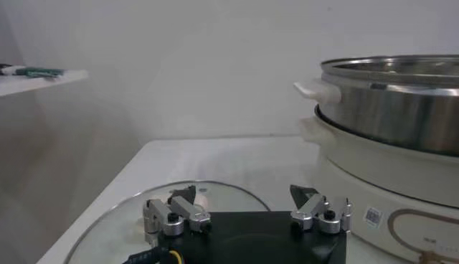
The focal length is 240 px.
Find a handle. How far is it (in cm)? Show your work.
Pixel: (318, 135)
Edge pixels: (309, 141), (324, 126)
Size in the image = sqrt((324 - 309)**2 + (141 - 126)**2) = 21 px
True size ~ 3.0 cm
Distance = focal length * true size / size in the image = 240 * 3.0 / 21 = 34.3 cm
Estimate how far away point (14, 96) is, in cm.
65.1
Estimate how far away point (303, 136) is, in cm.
33.3
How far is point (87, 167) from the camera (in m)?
0.731
